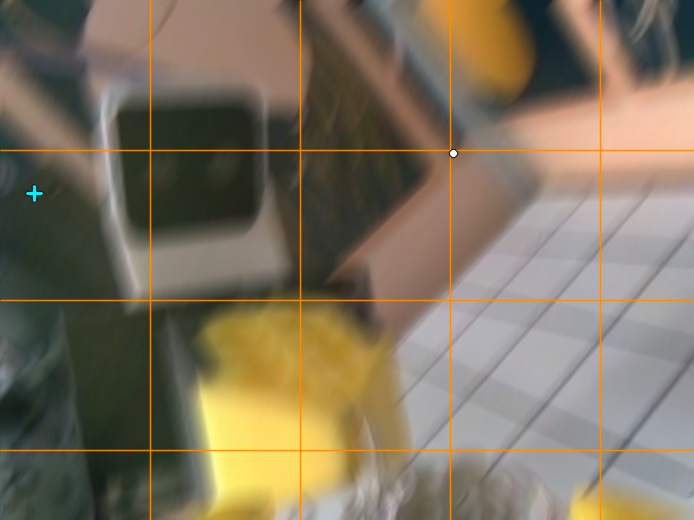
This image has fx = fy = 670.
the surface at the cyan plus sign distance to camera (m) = 0.279
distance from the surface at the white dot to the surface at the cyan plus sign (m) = 0.705
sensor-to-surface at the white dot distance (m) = 0.919
